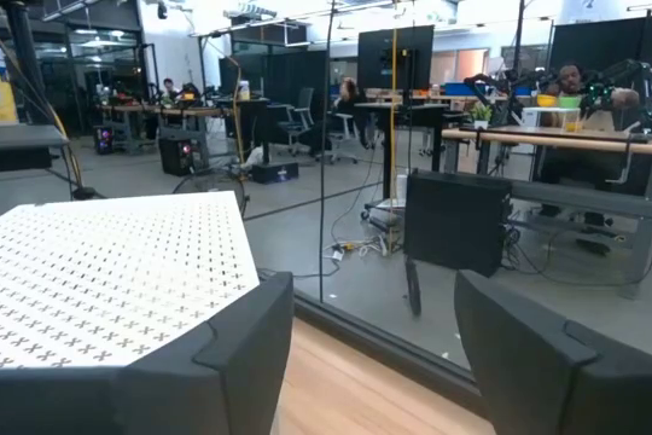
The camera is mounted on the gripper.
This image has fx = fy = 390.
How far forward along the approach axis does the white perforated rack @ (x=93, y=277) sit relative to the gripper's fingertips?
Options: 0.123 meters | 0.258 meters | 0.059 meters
0.123 meters
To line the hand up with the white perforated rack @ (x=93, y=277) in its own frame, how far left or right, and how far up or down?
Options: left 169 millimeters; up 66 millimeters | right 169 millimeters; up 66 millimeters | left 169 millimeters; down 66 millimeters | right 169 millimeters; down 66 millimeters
left 169 millimeters; down 66 millimeters
